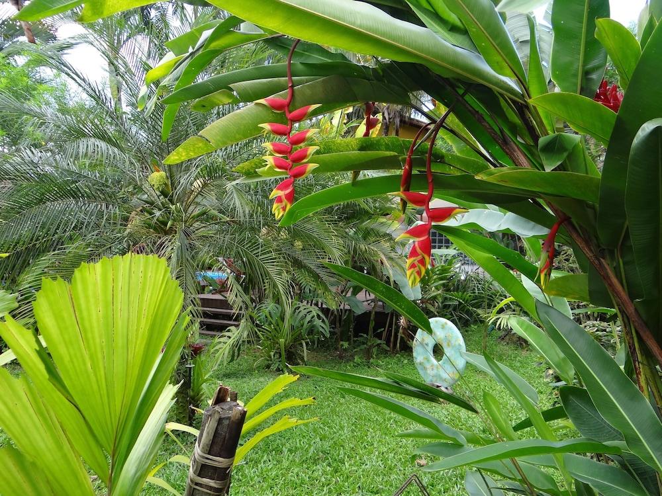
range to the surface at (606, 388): 138.4 centimetres
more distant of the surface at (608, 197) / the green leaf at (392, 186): The green leaf at (392, 186)
